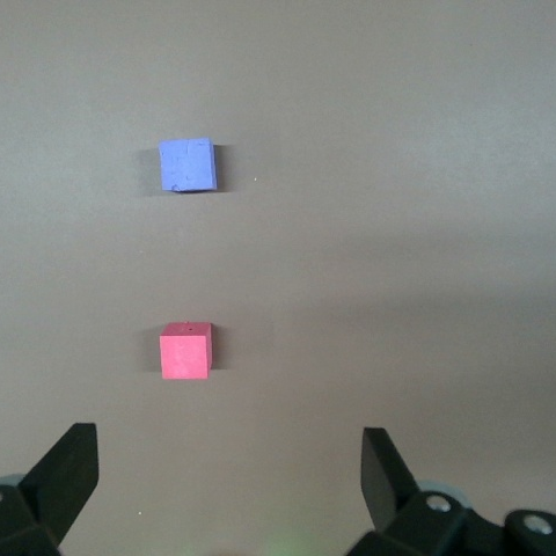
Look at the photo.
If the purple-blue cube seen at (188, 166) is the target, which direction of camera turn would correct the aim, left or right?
left
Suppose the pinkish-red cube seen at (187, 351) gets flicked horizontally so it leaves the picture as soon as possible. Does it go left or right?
left
